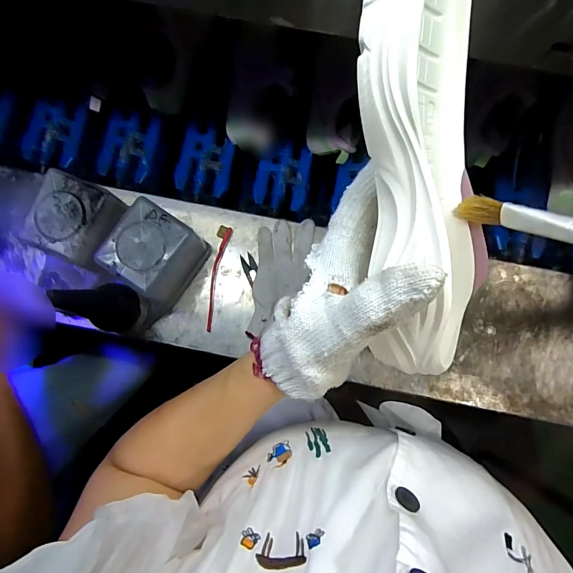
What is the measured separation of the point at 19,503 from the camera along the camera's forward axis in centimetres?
46.4

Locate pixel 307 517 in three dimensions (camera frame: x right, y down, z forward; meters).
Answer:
(0.013, 0.139, 0.207)

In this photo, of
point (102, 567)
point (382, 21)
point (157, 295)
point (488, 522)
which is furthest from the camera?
point (157, 295)

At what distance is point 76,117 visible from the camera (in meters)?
0.642

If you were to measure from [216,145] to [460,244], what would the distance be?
527 mm

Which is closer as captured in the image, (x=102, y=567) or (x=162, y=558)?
(x=102, y=567)

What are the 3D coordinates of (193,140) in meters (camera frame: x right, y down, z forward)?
(-0.165, -0.257, 0.632)

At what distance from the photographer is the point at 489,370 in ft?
1.837

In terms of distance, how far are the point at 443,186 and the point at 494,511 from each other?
21.8cm

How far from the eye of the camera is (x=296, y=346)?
205mm

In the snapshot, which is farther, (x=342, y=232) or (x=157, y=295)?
(x=157, y=295)

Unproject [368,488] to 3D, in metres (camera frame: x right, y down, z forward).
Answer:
(0.054, 0.133, 0.229)

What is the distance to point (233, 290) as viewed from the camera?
0.569m

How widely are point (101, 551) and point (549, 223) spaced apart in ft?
0.893

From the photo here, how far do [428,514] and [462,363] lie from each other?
14.68 inches

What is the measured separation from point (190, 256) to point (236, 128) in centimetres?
27.3

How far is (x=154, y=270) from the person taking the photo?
0.466 meters

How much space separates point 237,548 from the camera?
0.187m

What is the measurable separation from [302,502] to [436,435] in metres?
0.277

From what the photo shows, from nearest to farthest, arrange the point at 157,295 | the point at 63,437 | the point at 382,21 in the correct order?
1. the point at 382,21
2. the point at 157,295
3. the point at 63,437

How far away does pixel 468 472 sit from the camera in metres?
0.264

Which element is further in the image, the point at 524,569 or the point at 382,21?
the point at 524,569

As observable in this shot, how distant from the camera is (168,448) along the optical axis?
270 mm
